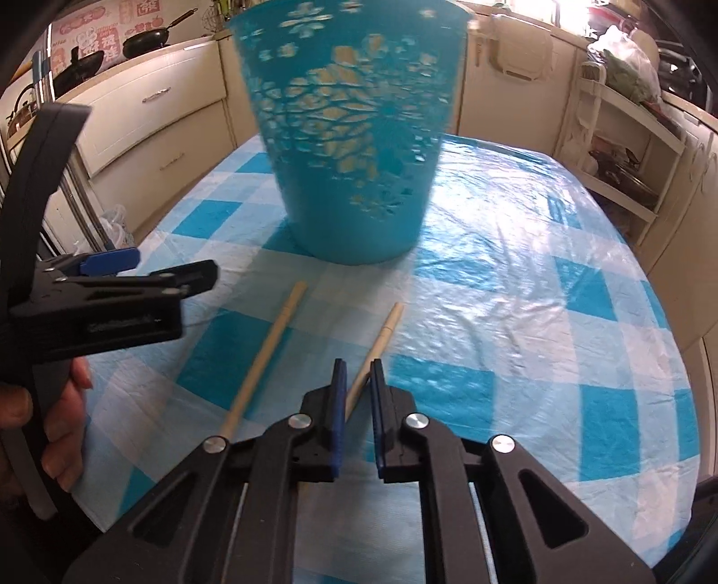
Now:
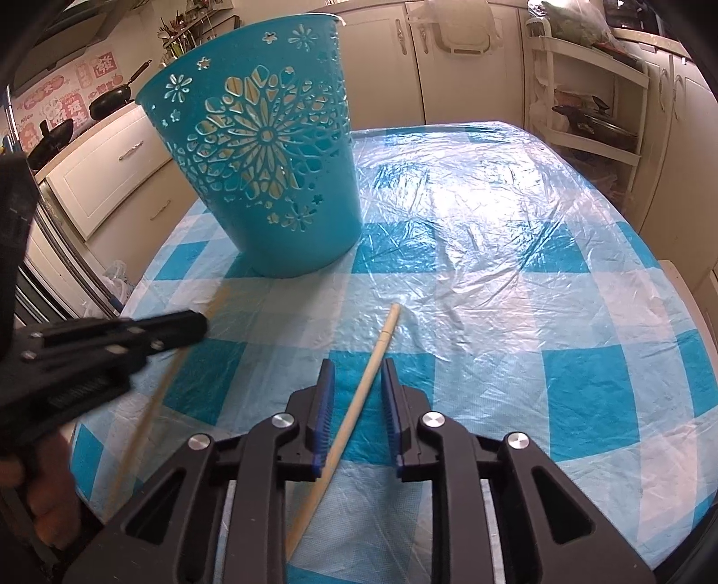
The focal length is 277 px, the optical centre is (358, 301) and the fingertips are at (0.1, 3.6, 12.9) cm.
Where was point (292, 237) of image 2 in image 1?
[367, 224]
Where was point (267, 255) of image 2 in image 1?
[330, 236]
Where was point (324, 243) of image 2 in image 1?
[394, 238]
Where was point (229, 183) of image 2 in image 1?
[323, 148]
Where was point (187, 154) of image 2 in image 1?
[282, 100]
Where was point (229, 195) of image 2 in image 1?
[317, 160]
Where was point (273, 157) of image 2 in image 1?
[386, 135]
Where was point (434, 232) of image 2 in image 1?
[493, 251]
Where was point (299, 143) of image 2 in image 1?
[414, 131]
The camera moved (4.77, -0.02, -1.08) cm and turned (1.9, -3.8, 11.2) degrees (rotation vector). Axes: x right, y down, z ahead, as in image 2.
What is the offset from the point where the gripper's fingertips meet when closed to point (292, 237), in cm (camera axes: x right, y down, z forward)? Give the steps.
In image 1: (367, 224)
Lens distortion: small
Without the rotation = (367, 224) rotated by (-1.9, 3.8, -11.2) degrees = (371, 232)
Shift in x = 371 - 292 = 79 px
Pixels from centre = 371 - 358 = 13 px
Depth = (focal length · move right - pixels from centre · move ahead) / shift = (277 · 4.77 - 13 · (-1.08)) / 79 = (1321.29 - (-14.04)) / 79 = 1335.33 / 79 = 16.9 cm
Right of the camera ≈ -4.2 cm
Down from the camera ≈ -4.0 cm
From the fingertips = (right, down, depth) - fingertips = (-4.2, -4.0, 16.9) - (0.1, 3.6, 12.9) = (-4.3, -7.6, 4.0) cm
If I closed now, would that point be between the fingertips? no
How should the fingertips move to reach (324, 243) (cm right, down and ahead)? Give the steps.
In image 1: (394, 238)
Lens distortion: small
Without the rotation = (394, 238) rotated by (-1.9, 3.8, -11.2) degrees = (400, 239)
Shift in x = 400 - 324 = 76 px
Pixels from centre = 400 - 358 = 42 px
Depth = (focal length · move right - pixels from centre · move ahead) / shift = (277 · 4.77 - 42 · (-1.08)) / 76 = (1321.29 - (-45.36)) / 76 = 1366.65 / 76 = 18.0 cm
Right of the camera = (x - centre x) · depth / focal length = (324 - 358) · 18.0 / 277 = -2.2 cm
Down from the camera = (y - centre y) · depth / focal length = (243 - 301) · 18.0 / 277 = -3.8 cm
From the fingertips = (right, down, depth) - fingertips = (-2.2, -3.8, 18.0) - (0.1, 3.6, 12.9) = (-2.3, -7.4, 5.1) cm
If I closed now, would that point be between the fingertips? no
